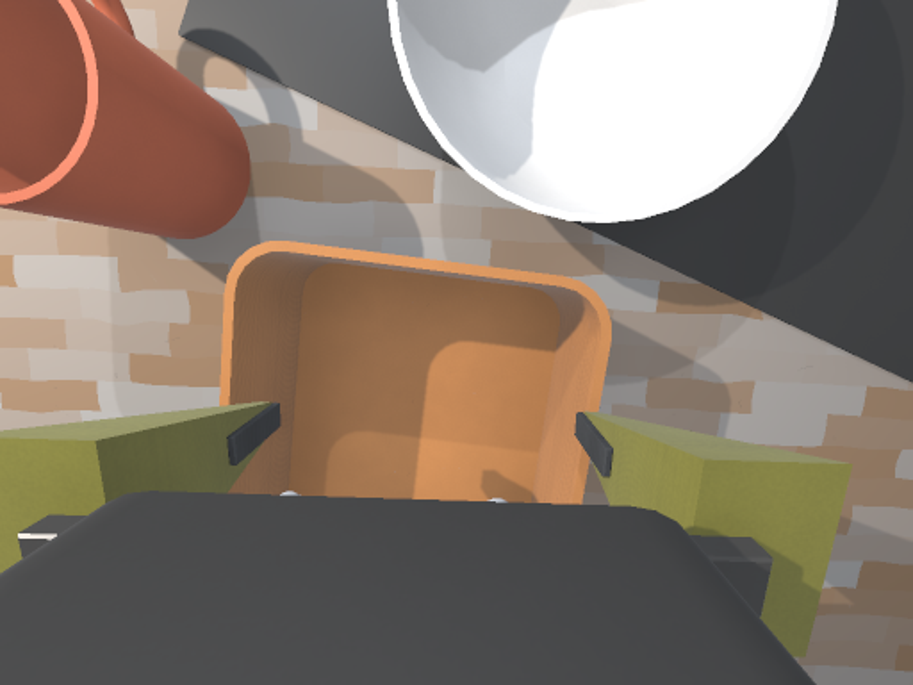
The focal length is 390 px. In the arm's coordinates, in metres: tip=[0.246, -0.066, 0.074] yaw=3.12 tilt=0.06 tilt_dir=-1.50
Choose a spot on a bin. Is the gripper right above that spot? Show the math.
Bin: pixel (412, 375)
Going straight down, the gripper lands at: (439, 374)
Error right in the picture ≈ -0.014 m
Error up in the picture ≈ -0.001 m
Picture right, in the arm's axes = (cos(yaw), sin(yaw)) = (cos(3.12), sin(3.12)) = (-1.000, 0.022)
Picture up, in the arm's axes = (-sin(yaw), cos(yaw)) = (-0.022, -1.000)
Move = error right × picture right + error up × picture up = -0.014 × (-1.000, 0.022) + (-0.001) × (-0.022, -1.000) = (0.014, 0.001) m
Target = tip + move = (0.246, -0.066) + (0.014, 0.001) = (0.260, -0.065) m
Length of the move = √(0.014² + 0.001²) = 0.014 m
Lined up (within 0.02 m)? 0.014 < 0.02, so yes
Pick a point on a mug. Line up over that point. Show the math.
Mug: pixel (127, 136)
Going straight down, the gripper lands at: (439, 374)
Error right in the picture ≈ -0.097 m
Error up in the picture ≈ 0.090 m
Picture right, in the arm's axes = (cos(yaw), sin(yaw)) = (cos(3.12), sin(3.12)) = (-1.000, 0.022)
Picture up, in the arm's axes = (-sin(yaw), cos(yaw)) = (-0.022, -1.000)
Move = error right × picture right + error up × picture up = -0.097 × (-1.000, 0.022) + 0.090 × (-0.022, -1.000) = (0.095, -0.092) m
Target = tip + move = (0.246, -0.066) + (0.095, -0.092) = (0.341, -0.158) m
Length of the move = √(0.095² + (-0.092)²) = 0.132 m
Lined up to begin with (within 0.02 m)? 0.132 ≥ 0.02, so no
